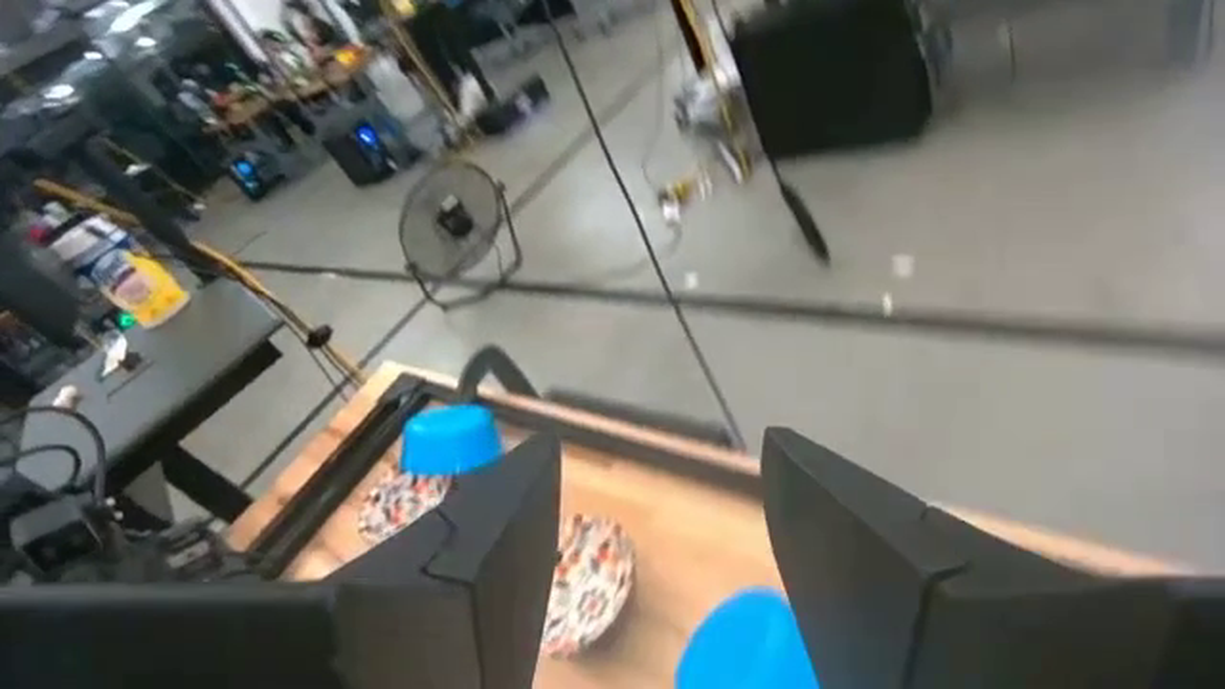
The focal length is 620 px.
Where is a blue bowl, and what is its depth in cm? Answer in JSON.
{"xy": [452, 441], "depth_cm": 66.8}
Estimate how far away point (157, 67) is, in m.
4.648
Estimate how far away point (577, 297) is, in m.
2.566
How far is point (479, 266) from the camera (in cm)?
308.6
